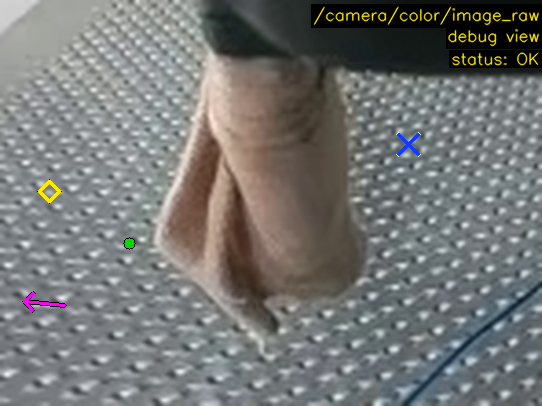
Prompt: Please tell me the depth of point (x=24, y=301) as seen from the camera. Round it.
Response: 0.59 m

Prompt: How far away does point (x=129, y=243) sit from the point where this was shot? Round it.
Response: 0.63 m

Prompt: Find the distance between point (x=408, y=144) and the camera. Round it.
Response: 0.73 m

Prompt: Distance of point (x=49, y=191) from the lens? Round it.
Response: 0.68 m

